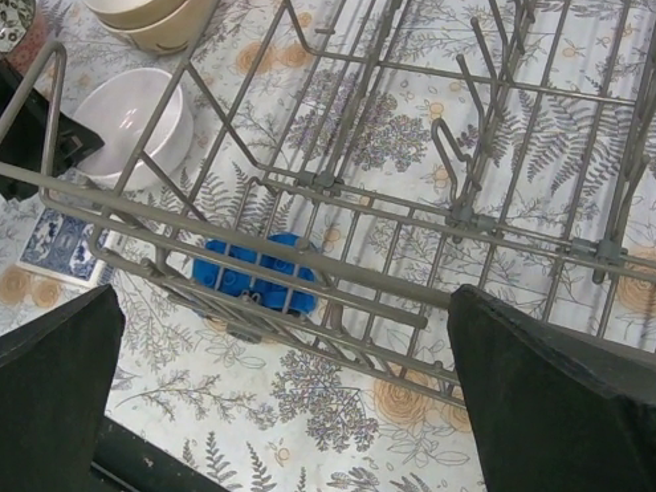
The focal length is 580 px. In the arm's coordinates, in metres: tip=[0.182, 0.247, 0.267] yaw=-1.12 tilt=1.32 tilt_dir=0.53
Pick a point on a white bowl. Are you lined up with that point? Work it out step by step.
White bowl: at (162, 39)
Spot straight below the gripper: (415, 414)
Gap right in the picture ≈ -0.188 m
Gap up in the picture ≈ 0.329 m
Picture right, in the arm's axes = (cos(yaw), sin(yaw)) = (cos(-1.12), sin(-1.12)) = (0.436, -0.900)
Picture up, in the arm's axes = (-sin(yaw), cos(yaw)) = (0.900, 0.436)
Move = gap right * picture right + gap up * picture up = -0.188 * (0.436, -0.900) + 0.329 * (0.900, 0.436) = (0.214, 0.313) m
Target = tip + move = (0.182, 0.247) + (0.214, 0.313) = (0.396, 0.560) m
Length of the move = sqrt(0.214^2 + 0.313^2) = 0.379 m
Lined up (within 0.02 m)? 0.379 >= 0.02, so no
